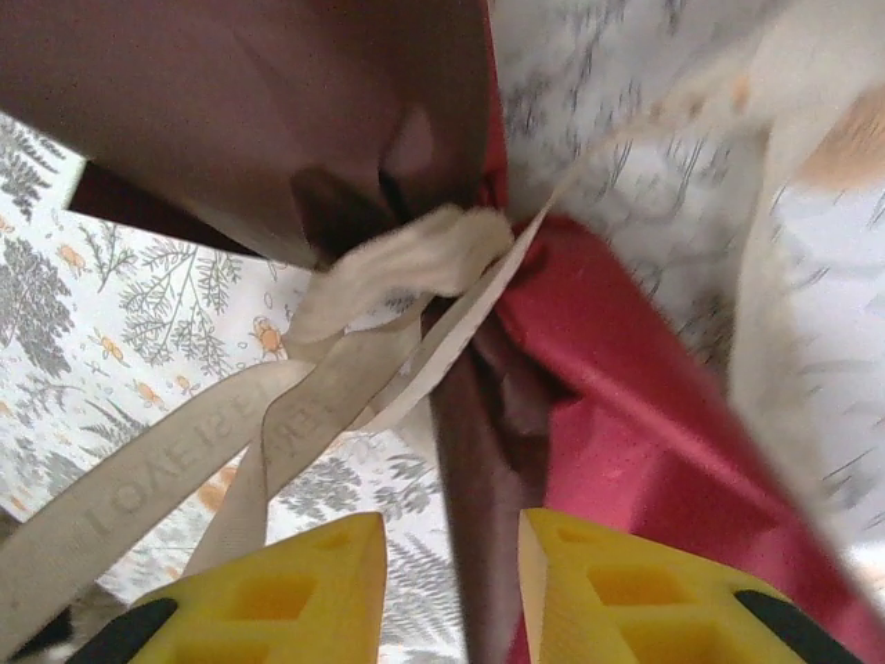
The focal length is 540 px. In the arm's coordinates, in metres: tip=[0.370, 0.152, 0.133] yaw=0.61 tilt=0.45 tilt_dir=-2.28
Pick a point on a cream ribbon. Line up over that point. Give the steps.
Cream ribbon: pixel (284, 408)
Spot straight below the gripper: (553, 348)
Error right in the picture ≈ -0.079 m
Error up in the picture ≈ -0.031 m
Picture right, in the arm's axes = (cos(yaw), sin(yaw)) = (cos(0.61), sin(0.61)) = (0.820, 0.573)
Picture up, in the arm's axes = (-sin(yaw), cos(yaw)) = (-0.573, 0.820)
Move = error right × picture right + error up × picture up = -0.079 × (0.820, 0.573) + (-0.031) × (-0.573, 0.820) = (-0.047, -0.071) m
New position = tip + move = (0.370, 0.152) + (-0.047, -0.071) = (0.323, 0.081) m
Distance to move = √((-0.047)² + (-0.071)²) = 0.085 m
Already lined up (within 0.02 m)? 0.085 ≥ 0.02, so no
